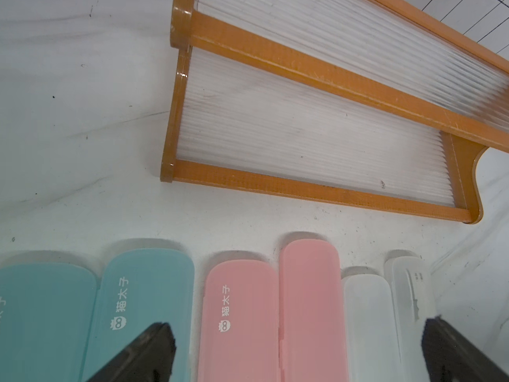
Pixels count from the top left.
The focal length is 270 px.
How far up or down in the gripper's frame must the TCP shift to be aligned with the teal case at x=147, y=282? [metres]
Down by 0.091 metres
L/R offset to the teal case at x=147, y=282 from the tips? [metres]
Left by 0.123 metres
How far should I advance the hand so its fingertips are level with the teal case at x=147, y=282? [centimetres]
About 10.7 centimetres
